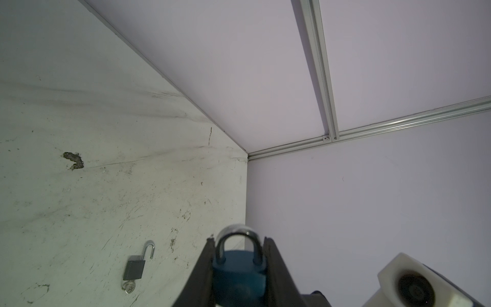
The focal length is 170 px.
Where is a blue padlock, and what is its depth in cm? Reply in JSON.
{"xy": [239, 266], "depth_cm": 7.6}
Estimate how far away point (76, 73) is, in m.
0.309
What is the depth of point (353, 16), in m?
0.346
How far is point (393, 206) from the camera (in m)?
0.551
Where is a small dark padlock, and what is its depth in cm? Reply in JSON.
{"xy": [133, 271], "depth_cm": 32.1}
